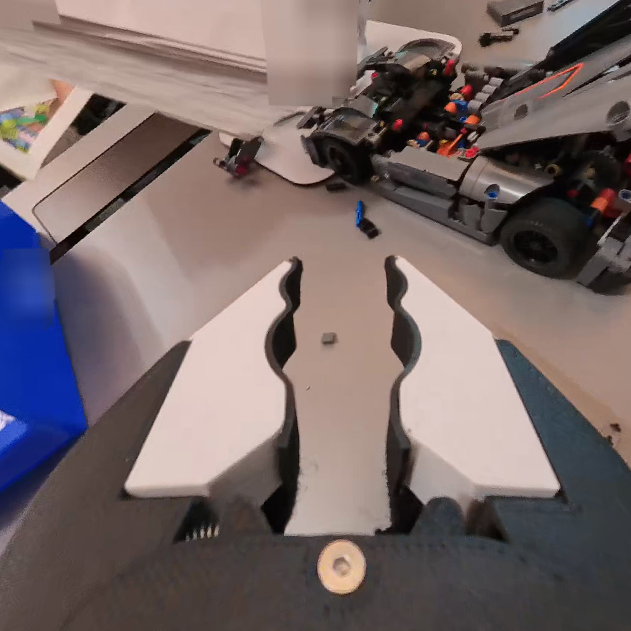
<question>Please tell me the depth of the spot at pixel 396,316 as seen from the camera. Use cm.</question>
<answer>approximately 10cm</answer>
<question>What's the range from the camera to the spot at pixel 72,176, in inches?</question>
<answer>approximately 18in</answer>
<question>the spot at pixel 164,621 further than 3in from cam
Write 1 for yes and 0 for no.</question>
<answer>0</answer>
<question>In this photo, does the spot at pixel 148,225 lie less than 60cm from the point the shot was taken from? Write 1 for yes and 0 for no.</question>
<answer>1</answer>
